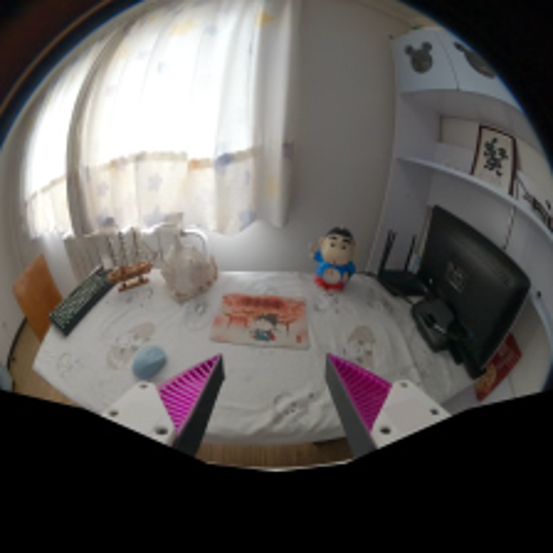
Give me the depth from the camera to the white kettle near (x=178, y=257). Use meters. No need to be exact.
Looks like 0.61 m.

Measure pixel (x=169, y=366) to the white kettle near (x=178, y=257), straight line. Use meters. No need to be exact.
approx 0.33 m

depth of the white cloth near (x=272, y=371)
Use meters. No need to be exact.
Approximately 0.47 m.

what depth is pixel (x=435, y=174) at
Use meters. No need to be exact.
It's about 0.74 m away.

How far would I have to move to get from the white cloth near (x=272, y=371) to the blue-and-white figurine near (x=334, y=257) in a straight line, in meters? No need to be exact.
roughly 0.39 m

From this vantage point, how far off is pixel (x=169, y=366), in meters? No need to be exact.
Close to 0.43 m.

